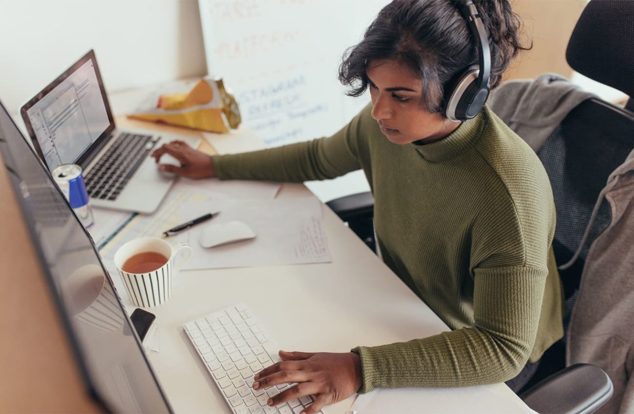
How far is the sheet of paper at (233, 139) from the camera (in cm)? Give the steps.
Edge pixels: (201, 133), (265, 146)
Real size ~ 17.0 cm
Apparent size = sqrt((265 - 201)**2 + (146 - 133)**2) = 65 px
Focal length ~ 510 px
Depth = focal length * real size / apparent size = 510 * 17.0 / 65 = 133.4 cm
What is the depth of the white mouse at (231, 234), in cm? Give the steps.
Edge pixels: (199, 242), (253, 230)
Real size ~ 11.0 cm
Apparent size = sqrt((253 - 199)**2 + (242 - 230)**2) = 55 px
Depth = focal length * real size / apparent size = 510 * 11.0 / 55 = 102.0 cm
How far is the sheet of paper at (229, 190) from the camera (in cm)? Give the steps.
Edge pixels: (177, 184), (280, 189)
Real size ~ 23.7 cm
Apparent size = sqrt((280 - 177)**2 + (189 - 184)**2) = 103 px
Depth = focal length * real size / apparent size = 510 * 23.7 / 103 = 117.3 cm
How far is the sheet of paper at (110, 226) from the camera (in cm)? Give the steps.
Edge pixels: (92, 214), (133, 214)
Real size ~ 8.3 cm
Apparent size = 133 - 92 = 41 px
Depth = focal length * real size / apparent size = 510 * 8.3 / 41 = 103.2 cm
